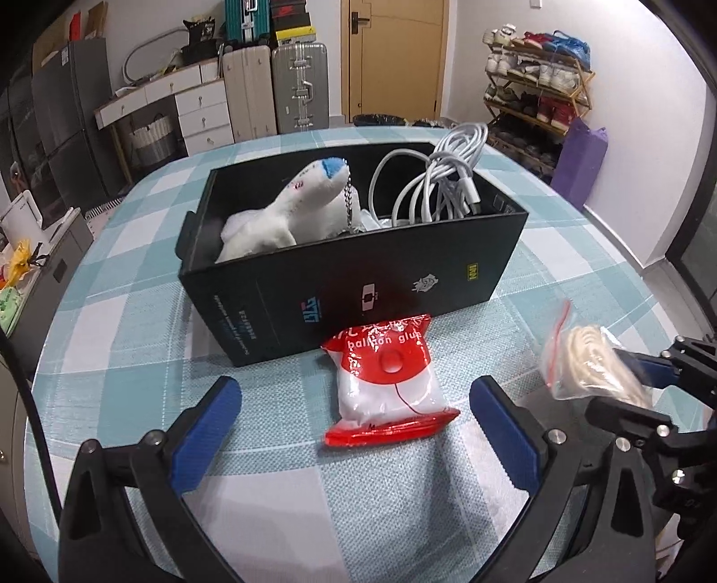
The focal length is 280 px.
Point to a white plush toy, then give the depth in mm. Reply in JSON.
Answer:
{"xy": [286, 206], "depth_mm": 132}

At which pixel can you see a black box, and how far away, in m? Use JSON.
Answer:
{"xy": [358, 287], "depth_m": 0.127}

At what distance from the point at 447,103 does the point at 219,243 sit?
2711mm

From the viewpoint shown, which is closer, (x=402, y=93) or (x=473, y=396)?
(x=473, y=396)

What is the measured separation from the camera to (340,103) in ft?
6.118

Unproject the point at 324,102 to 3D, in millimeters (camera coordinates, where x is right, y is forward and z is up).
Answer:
(-212, 1443, 1264)

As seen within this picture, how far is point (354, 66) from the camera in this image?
1.618 meters

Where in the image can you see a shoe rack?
[537,89]

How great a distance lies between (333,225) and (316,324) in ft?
0.184

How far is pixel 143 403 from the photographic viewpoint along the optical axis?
4.81 inches

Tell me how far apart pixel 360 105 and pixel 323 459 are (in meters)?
2.479

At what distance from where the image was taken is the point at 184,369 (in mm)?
141

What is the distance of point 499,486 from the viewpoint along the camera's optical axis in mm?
101

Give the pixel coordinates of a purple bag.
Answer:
(578, 161)

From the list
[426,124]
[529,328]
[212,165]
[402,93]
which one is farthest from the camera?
[402,93]

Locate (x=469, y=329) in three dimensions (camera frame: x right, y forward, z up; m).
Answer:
(0.072, 0.166, -0.020)

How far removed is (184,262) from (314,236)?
7.0 centimetres

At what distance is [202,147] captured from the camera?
1429mm

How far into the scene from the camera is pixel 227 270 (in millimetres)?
96

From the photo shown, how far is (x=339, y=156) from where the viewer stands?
0.597 feet

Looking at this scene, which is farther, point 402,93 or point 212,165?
point 402,93
